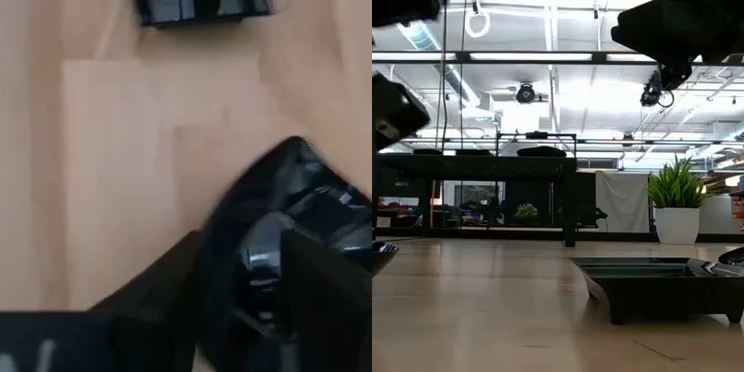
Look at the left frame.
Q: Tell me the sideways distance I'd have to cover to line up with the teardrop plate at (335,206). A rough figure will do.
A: Right by 0.04 meters
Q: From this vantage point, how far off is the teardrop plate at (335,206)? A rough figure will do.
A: 0.13 meters
